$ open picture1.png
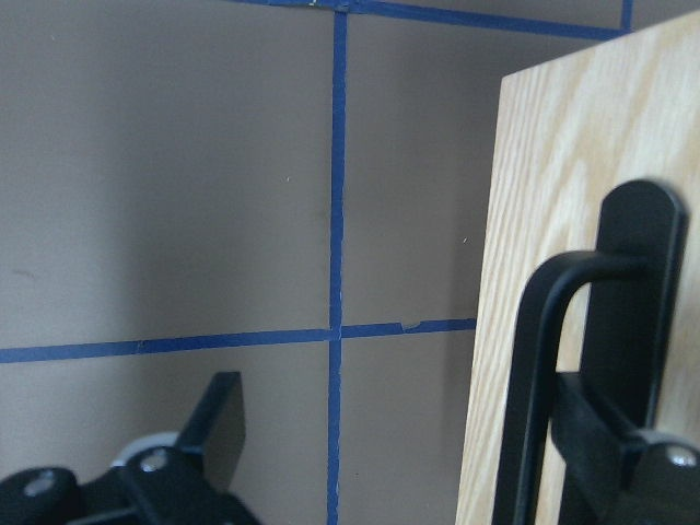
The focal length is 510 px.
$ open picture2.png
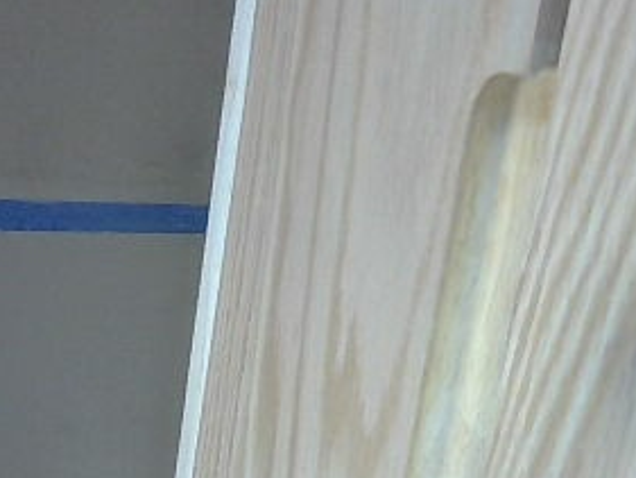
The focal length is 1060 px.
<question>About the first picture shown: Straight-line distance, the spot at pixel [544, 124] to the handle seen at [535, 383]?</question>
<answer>0.124 m.</answer>
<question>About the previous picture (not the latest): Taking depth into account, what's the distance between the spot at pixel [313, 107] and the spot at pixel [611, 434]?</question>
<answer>0.303 m.</answer>
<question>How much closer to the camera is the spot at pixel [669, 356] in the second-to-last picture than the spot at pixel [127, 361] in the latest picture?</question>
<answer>0.214 m.</answer>
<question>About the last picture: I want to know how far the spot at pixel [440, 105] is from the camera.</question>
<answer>0.238 m.</answer>
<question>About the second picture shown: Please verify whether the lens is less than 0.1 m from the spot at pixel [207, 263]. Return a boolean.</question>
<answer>False</answer>
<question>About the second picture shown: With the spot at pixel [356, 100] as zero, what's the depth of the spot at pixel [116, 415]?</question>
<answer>0.089 m.</answer>
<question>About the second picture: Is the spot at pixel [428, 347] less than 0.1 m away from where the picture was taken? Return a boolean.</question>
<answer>False</answer>
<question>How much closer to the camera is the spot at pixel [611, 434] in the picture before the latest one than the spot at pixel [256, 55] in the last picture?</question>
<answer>0.215 m.</answer>
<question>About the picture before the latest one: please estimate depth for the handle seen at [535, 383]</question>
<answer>0.135 m.</answer>
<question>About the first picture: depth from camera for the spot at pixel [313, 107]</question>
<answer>0.361 m.</answer>
